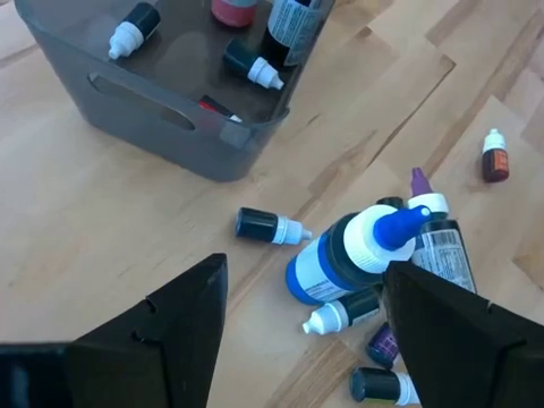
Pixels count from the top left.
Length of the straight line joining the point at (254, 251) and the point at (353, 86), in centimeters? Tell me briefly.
It comes to 18.2 centimetres.
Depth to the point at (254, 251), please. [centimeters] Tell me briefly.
Close to 24.0 centimetres.
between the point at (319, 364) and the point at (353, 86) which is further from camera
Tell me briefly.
It would be the point at (353, 86).
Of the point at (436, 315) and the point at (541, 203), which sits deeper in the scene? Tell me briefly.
It's the point at (541, 203).
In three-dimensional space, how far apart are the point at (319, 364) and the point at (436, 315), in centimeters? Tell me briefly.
16.3 centimetres or so.
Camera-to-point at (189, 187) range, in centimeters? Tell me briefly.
Close to 24.5 centimetres.
